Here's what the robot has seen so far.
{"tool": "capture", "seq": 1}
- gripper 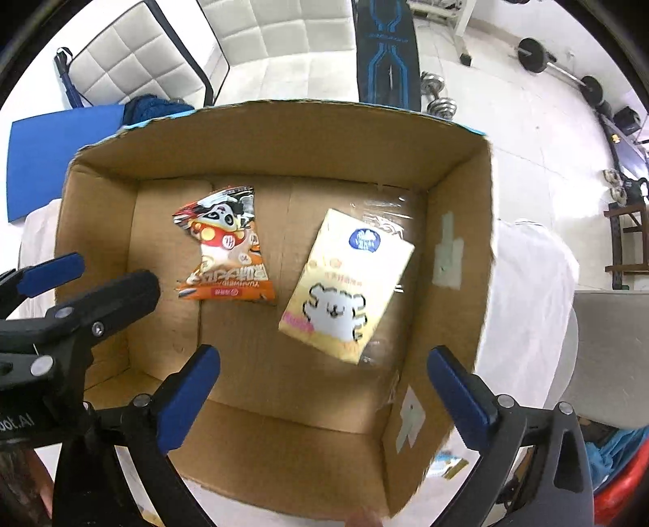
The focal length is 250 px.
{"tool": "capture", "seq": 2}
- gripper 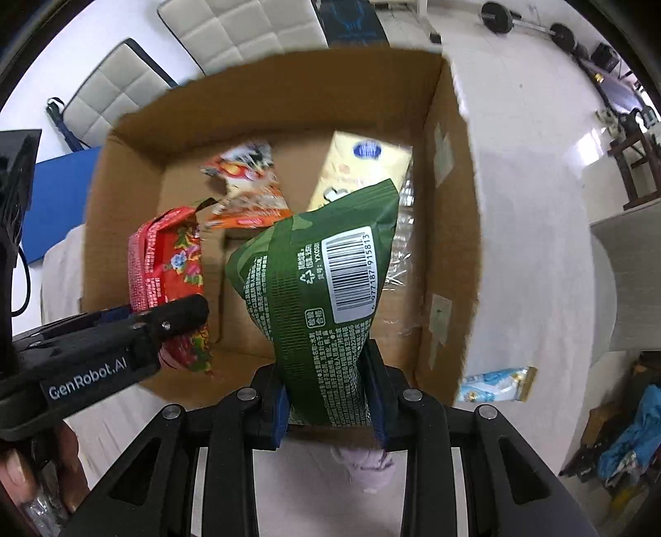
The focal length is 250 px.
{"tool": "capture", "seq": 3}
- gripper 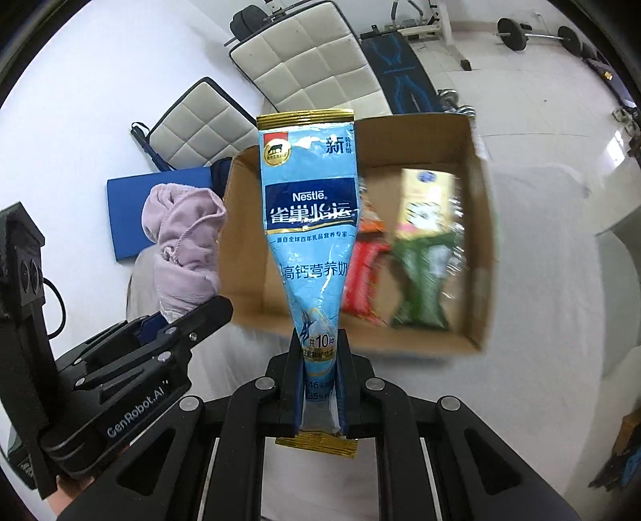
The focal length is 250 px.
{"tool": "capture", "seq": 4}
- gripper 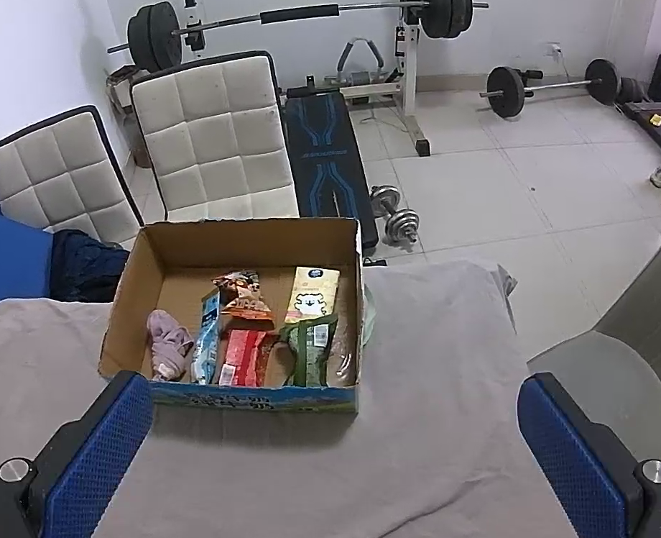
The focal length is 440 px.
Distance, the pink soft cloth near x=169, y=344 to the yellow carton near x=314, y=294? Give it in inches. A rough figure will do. About 9 inches.
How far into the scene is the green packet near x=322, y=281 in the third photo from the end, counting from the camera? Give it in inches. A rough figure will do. About 3 inches.
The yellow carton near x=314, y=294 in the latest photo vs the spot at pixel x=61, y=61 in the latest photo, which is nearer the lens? The yellow carton near x=314, y=294 in the latest photo.
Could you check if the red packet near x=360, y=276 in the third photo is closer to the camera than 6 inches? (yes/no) No.
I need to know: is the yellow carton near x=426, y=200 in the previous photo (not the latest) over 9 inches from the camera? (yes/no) Yes.
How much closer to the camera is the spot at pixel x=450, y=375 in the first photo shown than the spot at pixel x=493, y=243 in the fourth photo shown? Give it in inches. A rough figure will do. 64 inches.
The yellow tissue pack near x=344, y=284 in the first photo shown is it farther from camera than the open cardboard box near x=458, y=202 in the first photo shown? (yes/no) Yes.
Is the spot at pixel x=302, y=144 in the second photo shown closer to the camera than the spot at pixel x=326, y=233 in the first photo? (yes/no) No.
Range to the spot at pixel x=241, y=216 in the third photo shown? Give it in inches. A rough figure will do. About 16 inches.
